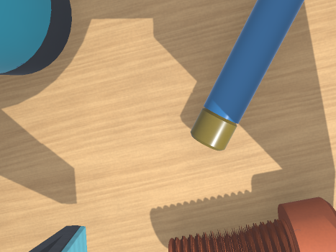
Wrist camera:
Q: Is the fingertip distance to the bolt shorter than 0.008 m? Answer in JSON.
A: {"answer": false}
